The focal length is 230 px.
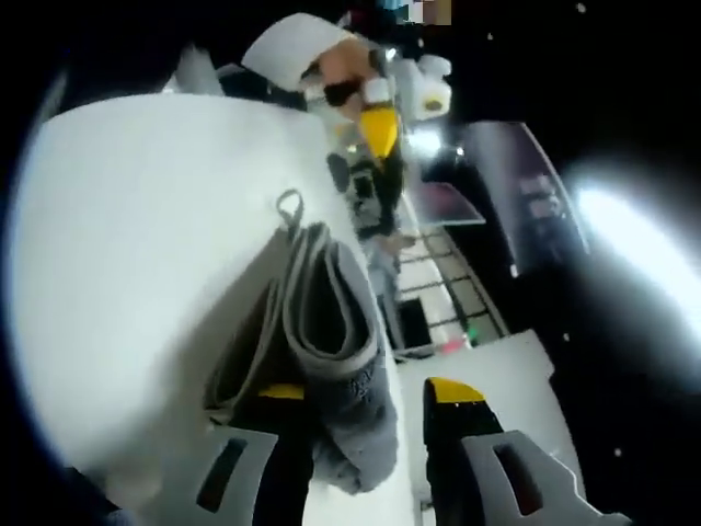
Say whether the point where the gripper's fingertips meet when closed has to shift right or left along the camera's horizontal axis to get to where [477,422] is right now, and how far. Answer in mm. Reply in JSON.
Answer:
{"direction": "right", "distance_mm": 28}

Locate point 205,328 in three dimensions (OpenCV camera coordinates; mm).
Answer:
(-72, 25, 84)

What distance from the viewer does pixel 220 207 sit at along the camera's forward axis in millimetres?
110

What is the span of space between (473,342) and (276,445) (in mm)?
3965

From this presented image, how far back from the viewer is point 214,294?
0.095 meters

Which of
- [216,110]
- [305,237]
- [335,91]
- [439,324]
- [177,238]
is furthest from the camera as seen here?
[439,324]

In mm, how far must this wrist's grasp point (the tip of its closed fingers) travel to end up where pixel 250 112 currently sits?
226

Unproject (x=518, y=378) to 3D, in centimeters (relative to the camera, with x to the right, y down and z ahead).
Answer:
(186.7, 128.7, 217.8)

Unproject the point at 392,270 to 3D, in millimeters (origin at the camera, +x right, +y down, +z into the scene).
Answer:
(315, -36, 2705)

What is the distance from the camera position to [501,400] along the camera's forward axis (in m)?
2.089

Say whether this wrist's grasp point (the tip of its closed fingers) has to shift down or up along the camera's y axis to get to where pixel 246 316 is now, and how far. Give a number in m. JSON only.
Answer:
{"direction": "up", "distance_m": 0.031}

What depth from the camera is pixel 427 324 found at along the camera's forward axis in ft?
12.074

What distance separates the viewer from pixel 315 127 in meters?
0.404

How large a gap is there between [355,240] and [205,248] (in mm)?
541

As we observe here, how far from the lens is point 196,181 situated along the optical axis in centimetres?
9.0

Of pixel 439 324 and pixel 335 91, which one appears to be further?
pixel 439 324

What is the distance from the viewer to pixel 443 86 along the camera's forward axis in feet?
0.630

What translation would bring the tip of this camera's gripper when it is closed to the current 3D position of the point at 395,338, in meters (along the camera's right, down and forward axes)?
(0.353, 0.724, 2.584)

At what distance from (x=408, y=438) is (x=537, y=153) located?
9.059ft

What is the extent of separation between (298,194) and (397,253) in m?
2.904

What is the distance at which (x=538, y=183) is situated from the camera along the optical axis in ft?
1.952

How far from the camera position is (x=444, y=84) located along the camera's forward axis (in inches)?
7.54

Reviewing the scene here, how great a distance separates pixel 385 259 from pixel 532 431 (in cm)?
276.5

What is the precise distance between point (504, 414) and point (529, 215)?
2.514 meters

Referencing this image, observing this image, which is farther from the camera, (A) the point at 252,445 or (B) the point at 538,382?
(B) the point at 538,382

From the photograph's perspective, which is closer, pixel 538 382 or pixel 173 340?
pixel 173 340

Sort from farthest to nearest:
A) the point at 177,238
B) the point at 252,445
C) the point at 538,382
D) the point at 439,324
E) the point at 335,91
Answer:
the point at 439,324, the point at 538,382, the point at 335,91, the point at 177,238, the point at 252,445
